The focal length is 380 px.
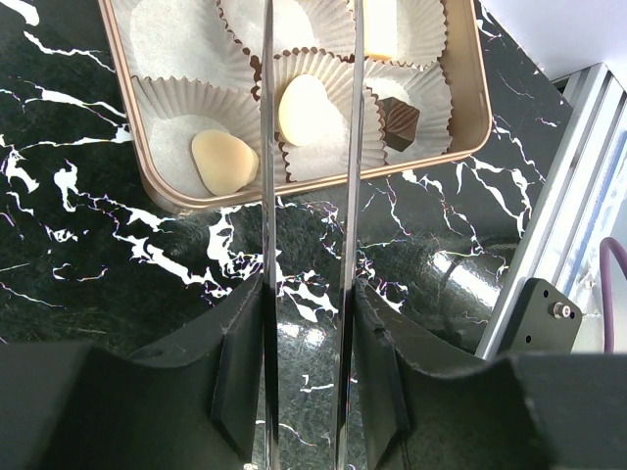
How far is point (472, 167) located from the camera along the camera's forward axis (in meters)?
0.287

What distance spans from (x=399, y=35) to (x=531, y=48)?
0.218 meters

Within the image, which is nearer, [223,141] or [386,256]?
[223,141]

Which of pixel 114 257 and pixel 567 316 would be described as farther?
pixel 567 316

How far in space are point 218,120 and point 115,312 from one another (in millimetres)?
112

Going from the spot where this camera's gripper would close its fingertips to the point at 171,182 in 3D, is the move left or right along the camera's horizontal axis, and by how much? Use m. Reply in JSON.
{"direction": "left", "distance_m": 0.071}

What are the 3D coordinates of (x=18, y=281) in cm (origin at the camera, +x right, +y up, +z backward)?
(-13.6, -2.0, -17.4)

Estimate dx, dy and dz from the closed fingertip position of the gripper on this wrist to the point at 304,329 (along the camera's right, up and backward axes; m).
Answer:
(-0.005, -0.036, -0.083)

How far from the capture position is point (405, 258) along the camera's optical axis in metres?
0.262

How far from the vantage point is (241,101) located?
0.618ft

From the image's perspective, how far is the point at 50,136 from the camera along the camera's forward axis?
0.585ft

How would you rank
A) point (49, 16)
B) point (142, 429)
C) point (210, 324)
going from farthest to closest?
point (49, 16)
point (210, 324)
point (142, 429)

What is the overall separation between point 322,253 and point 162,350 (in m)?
0.165

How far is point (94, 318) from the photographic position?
186mm

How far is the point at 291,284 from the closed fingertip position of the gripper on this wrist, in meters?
0.080

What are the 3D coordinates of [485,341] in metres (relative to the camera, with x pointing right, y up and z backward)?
(0.132, -0.079, -0.293)

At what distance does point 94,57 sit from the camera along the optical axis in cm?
18.6

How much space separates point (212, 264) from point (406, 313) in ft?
0.445

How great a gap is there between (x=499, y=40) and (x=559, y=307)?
0.727 feet

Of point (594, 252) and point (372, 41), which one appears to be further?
point (594, 252)

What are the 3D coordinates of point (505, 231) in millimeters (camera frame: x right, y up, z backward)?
(151, 6, -302)

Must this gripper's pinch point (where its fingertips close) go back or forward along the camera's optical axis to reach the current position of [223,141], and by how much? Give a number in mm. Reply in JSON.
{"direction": "forward", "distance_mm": 41}

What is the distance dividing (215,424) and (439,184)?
0.243m

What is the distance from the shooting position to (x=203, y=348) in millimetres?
78

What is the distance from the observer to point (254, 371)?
110 millimetres

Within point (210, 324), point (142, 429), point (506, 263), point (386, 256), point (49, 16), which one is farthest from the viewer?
point (506, 263)

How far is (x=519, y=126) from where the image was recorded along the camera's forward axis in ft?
1.009
